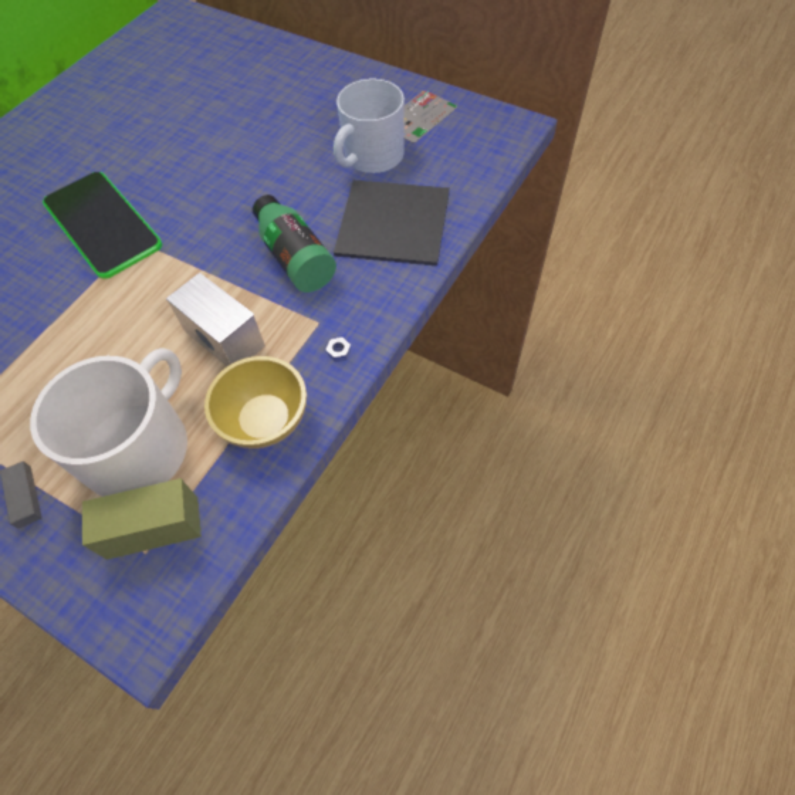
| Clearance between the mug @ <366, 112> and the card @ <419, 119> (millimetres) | 6 |
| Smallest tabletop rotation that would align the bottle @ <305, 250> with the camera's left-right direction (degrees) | 57 |
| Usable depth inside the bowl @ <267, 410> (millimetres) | 32 |
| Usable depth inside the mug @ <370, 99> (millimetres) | 64 |
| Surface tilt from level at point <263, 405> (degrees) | 0 |
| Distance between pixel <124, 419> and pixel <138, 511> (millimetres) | 118 |
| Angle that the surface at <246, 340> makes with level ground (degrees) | 90 |
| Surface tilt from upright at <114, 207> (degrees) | 90 |
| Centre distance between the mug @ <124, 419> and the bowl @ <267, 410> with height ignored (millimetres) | 116 |
